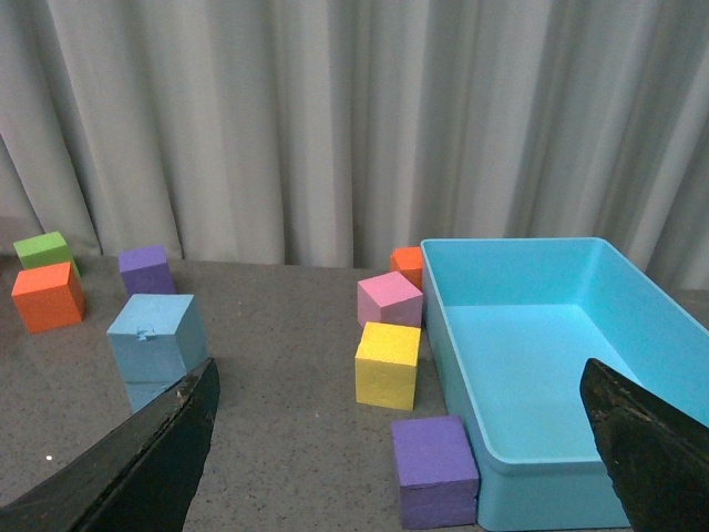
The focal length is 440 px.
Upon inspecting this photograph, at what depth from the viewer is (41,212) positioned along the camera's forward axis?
677mm

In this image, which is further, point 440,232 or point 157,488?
point 440,232

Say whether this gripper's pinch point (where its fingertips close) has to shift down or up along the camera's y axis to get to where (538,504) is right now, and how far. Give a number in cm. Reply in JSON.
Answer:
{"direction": "down", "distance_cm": 14.6}

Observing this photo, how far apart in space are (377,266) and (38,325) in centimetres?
48.4

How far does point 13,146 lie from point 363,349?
583 millimetres

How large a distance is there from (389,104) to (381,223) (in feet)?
0.59

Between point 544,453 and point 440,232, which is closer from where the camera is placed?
point 544,453

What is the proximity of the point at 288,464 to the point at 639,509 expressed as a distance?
355 mm

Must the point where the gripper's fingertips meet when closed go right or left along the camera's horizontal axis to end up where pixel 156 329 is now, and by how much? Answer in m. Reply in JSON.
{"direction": "left", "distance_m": 0.181}

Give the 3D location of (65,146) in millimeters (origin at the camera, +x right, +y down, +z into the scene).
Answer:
(-433, -187, 654)

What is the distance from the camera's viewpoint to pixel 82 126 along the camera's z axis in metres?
0.62

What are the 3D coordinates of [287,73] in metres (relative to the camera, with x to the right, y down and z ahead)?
(-0.090, -0.262, 0.583)

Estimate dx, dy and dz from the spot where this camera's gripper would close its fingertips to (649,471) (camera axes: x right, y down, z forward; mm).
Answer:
(45, 14, -21)

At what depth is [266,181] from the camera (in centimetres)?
63.8

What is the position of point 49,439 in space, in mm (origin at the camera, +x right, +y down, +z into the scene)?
(-293, 161, 419)

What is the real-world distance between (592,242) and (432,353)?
0.842 feet

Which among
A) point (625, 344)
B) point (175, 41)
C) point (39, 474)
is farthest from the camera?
point (175, 41)

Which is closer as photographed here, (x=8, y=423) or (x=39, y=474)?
(x=39, y=474)

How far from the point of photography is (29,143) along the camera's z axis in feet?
2.02

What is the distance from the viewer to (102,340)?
0.54 m

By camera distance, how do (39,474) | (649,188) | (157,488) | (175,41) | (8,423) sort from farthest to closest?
1. (649,188)
2. (175,41)
3. (8,423)
4. (39,474)
5. (157,488)

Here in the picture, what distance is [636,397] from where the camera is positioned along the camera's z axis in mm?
84

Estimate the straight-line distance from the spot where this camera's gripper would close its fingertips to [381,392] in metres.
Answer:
0.35

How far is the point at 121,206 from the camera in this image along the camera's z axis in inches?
26.33

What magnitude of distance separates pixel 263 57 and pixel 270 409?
1.415 feet

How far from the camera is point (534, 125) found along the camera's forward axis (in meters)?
0.59

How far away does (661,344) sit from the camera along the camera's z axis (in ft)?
1.47
